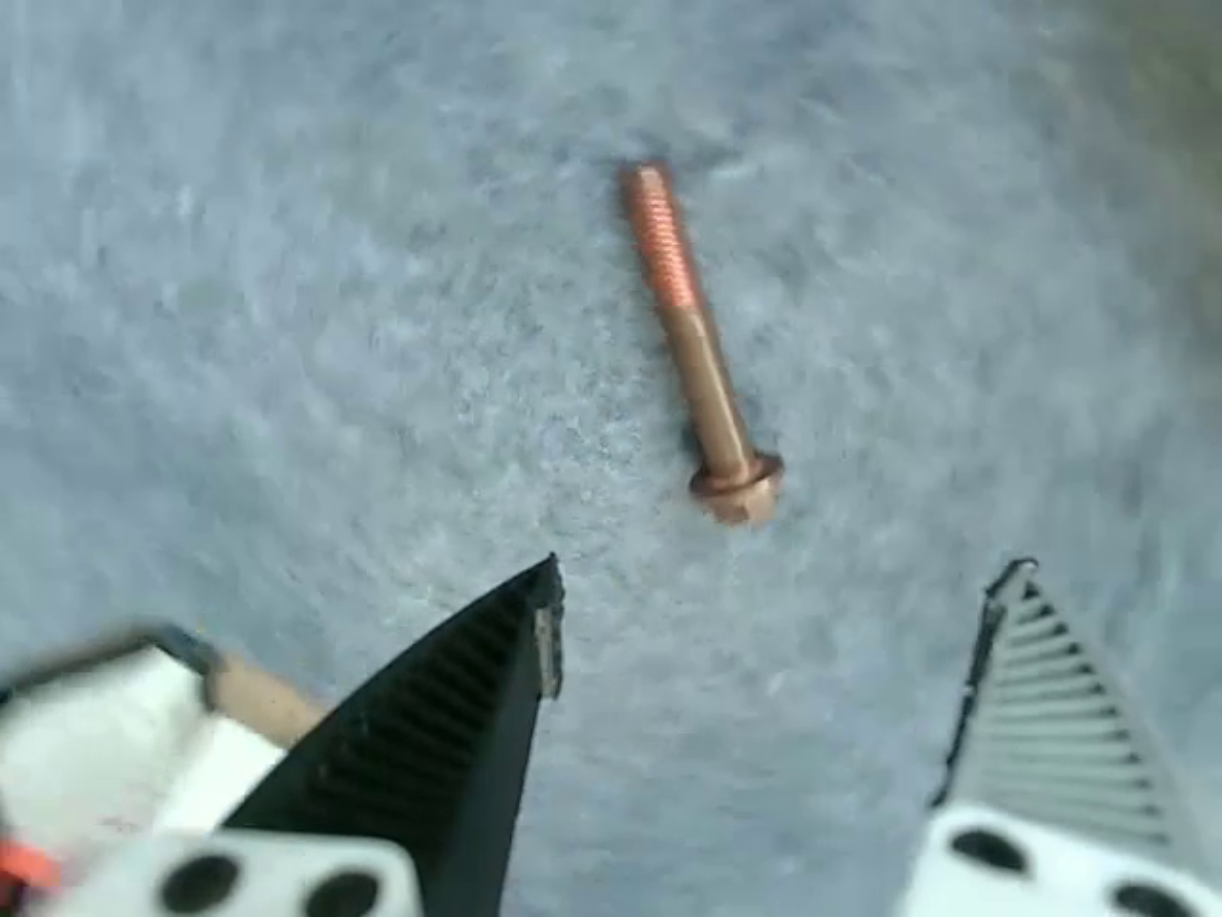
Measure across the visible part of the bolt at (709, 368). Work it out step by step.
Real size ≈ 7.9 cm
Edge pixels: (659, 162), (748, 522)
Apparent size = √((748 − 659)² + (522 − 162)²) = 371 px
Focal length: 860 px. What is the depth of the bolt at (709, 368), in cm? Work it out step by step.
Depth = focal length × real size / apparent size = 860 × 7.9 / 371 = 18.3 cm
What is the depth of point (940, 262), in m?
0.17
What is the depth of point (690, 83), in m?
0.16
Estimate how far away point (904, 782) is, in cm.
22.6
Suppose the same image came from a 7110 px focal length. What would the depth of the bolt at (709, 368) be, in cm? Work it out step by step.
Depth = focal length × real size / apparent size = 7110 × 7.9 / 371 = 151.4 cm
